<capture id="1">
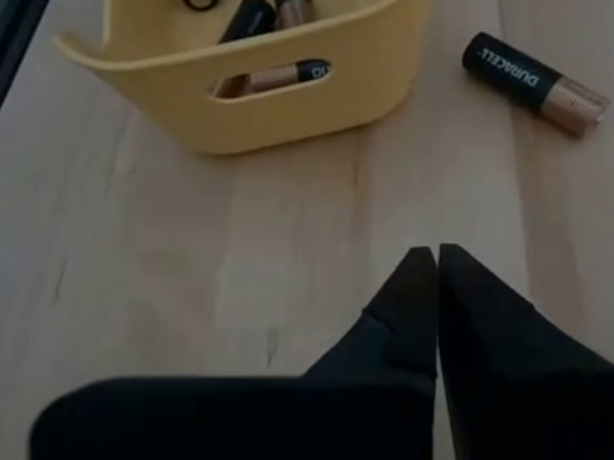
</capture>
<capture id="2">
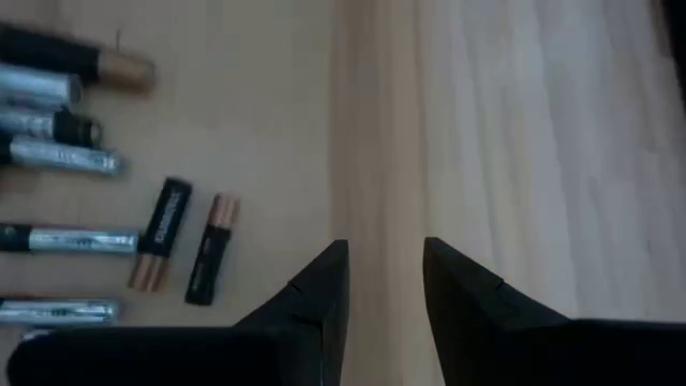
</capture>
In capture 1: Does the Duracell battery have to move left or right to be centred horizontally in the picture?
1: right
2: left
2

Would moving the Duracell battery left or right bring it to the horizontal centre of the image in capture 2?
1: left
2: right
2

